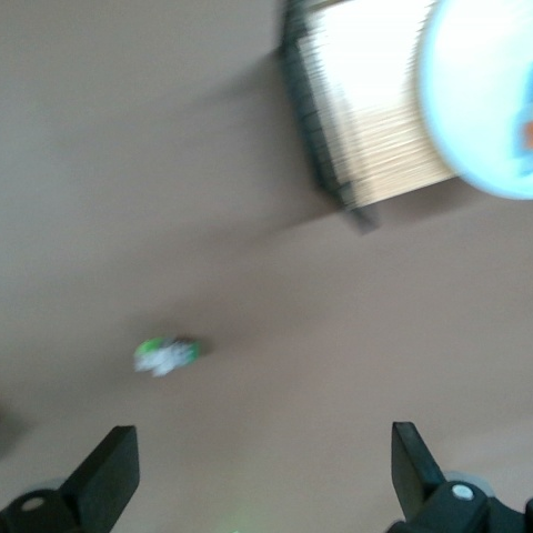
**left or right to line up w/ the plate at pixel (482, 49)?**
Going by the photo, right.

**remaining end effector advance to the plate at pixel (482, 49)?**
162 mm ahead.

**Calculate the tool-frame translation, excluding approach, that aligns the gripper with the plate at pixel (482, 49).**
Move 145 mm right and 209 mm up.

